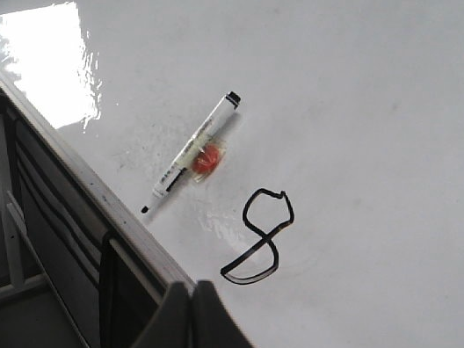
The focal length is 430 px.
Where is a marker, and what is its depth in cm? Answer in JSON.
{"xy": [228, 103], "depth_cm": 40.4}
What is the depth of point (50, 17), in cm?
68.9
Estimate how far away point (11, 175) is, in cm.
106.6
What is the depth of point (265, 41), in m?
0.42
